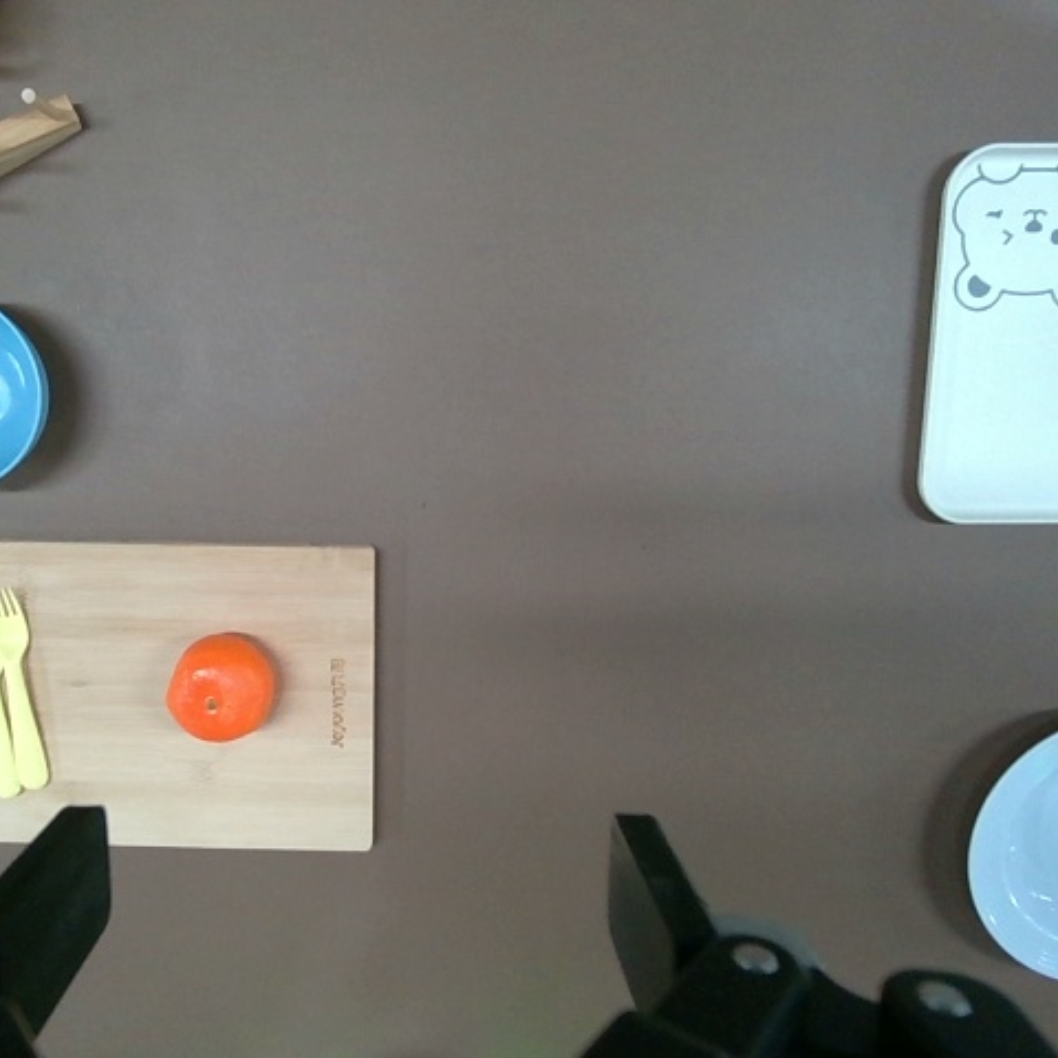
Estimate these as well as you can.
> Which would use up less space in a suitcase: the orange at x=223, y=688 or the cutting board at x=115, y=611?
the orange
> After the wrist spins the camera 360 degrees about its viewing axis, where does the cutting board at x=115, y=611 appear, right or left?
left
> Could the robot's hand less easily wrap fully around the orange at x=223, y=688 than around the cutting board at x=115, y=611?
no
